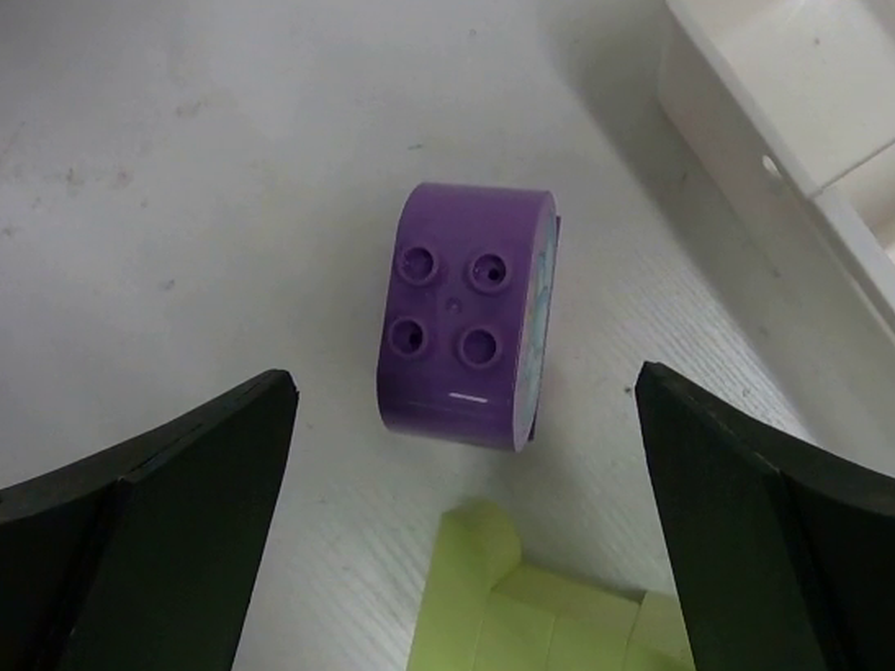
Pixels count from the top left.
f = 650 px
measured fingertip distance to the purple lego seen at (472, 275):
28 mm
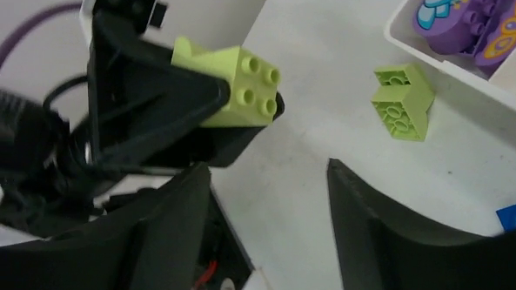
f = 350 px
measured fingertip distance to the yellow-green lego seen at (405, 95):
164 mm
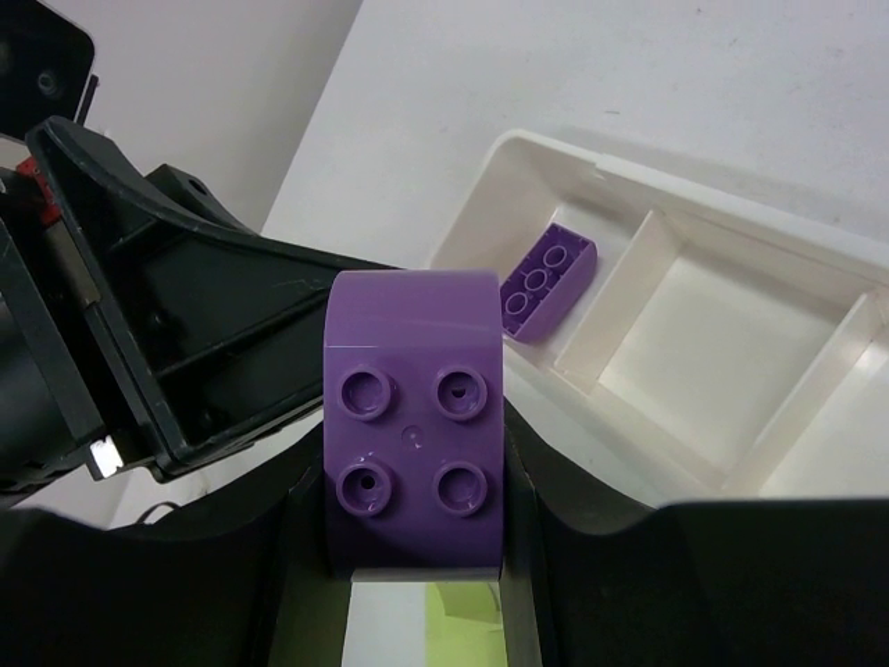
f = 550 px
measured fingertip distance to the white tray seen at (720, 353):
149 mm
